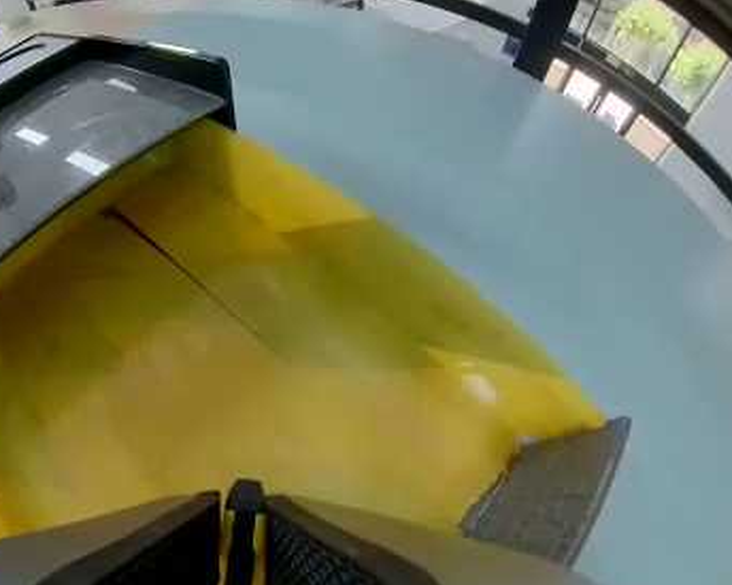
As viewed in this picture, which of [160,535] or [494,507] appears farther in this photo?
[494,507]

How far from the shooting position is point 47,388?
0.089 m

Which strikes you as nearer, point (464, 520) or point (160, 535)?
point (160, 535)

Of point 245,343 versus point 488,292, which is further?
point 488,292

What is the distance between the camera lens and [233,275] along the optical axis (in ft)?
0.465

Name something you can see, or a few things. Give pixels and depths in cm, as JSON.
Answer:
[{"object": "yellow tray", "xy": [198, 341], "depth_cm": 12.2}]

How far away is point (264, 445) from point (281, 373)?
0.099 ft

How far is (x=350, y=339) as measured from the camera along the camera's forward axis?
5.48 inches

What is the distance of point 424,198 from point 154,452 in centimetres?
20.2

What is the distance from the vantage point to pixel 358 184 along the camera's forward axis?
8.02 inches

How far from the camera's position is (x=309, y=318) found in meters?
0.140

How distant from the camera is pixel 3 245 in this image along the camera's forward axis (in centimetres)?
6.1

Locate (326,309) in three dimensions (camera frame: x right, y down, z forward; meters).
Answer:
(-0.017, 0.007, 0.144)

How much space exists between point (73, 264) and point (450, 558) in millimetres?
199

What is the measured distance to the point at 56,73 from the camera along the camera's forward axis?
0.122 m

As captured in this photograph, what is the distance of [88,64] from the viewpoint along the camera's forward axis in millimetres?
130

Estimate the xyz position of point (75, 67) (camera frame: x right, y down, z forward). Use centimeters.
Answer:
(-16.3, -15.6, 12.9)

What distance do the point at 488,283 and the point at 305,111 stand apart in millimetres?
181
